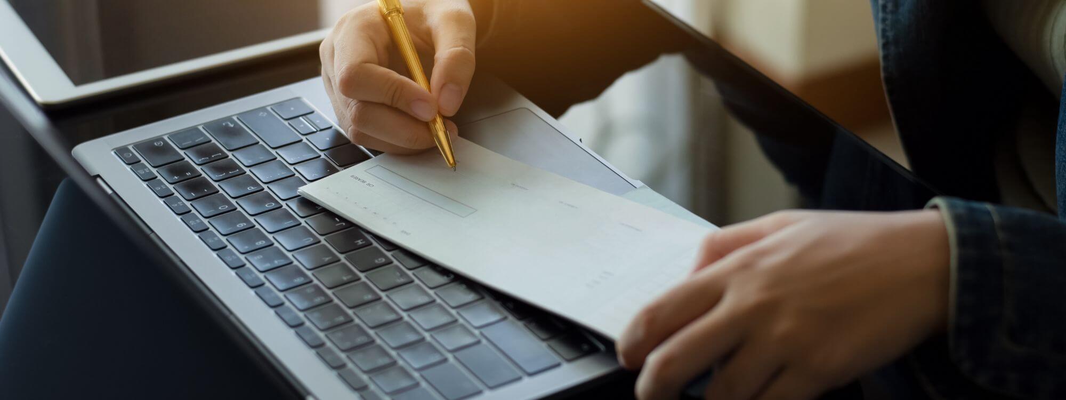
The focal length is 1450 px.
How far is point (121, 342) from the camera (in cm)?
74.0
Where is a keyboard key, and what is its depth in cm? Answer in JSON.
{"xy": [520, 346], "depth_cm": 66.3}
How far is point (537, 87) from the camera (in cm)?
92.5
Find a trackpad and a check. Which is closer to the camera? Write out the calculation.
Trackpad: pixel (541, 149), depth ≈ 83.1 cm
Check: pixel (520, 231), depth ≈ 73.7 cm
Compare the depths: 73.7 < 83.1
Closer: check
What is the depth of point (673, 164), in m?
0.838
